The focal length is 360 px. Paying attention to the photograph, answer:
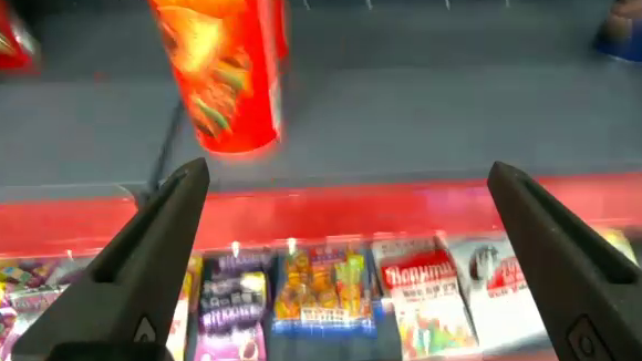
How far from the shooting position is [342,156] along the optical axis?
0.251 m

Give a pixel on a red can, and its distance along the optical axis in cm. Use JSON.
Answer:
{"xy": [219, 72], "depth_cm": 21.0}

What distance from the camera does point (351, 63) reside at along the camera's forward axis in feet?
1.145

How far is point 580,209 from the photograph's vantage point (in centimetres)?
25.0

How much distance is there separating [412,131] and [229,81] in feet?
0.452

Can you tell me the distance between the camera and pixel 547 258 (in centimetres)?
9.4

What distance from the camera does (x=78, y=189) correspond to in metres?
0.233

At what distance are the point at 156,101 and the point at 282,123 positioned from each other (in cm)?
11.2

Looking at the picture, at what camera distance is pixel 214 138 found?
0.805 ft

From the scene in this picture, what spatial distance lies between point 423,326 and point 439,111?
1.304 feet

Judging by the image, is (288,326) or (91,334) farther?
(288,326)

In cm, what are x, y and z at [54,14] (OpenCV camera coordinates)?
(-31.2, -19.4, 42.8)

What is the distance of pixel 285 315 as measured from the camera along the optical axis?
0.558 meters

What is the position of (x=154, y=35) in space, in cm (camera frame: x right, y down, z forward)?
(-17.8, -15.4, 38.9)

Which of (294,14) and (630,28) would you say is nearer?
(630,28)

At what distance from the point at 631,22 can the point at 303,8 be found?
33.1cm

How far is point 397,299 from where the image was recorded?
1.899ft
